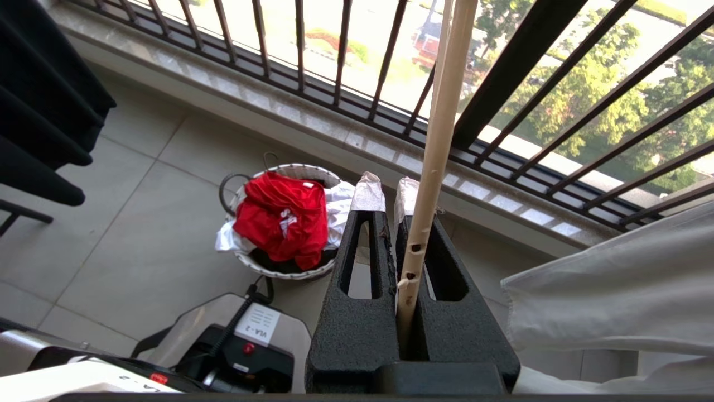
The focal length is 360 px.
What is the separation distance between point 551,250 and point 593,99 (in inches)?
25.88

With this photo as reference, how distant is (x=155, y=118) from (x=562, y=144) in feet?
4.91

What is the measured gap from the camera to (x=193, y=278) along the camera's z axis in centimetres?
132.0

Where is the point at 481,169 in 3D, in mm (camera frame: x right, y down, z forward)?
(406, -103, 1198)

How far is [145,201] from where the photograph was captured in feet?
4.55

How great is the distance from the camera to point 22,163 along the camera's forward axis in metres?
0.69

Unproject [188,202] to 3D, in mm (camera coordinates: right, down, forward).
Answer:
(-653, 9, 1401)

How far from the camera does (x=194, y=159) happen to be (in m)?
1.45

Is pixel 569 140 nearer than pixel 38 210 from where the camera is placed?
Yes

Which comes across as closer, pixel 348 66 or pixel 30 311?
pixel 348 66

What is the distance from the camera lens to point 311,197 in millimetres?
1044

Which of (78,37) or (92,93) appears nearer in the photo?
(92,93)

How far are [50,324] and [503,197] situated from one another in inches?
63.60

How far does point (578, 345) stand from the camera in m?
0.71

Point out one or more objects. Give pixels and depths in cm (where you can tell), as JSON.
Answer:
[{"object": "cream-white hanger", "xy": [432, 167]}, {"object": "round white-rimmed laundry basket", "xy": [245, 261], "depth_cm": 102.1}, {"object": "red garment", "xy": [281, 218], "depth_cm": 100.4}]

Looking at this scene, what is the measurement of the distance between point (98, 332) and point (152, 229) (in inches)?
15.31

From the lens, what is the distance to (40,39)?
70.7 cm

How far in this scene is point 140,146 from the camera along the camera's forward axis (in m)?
1.45
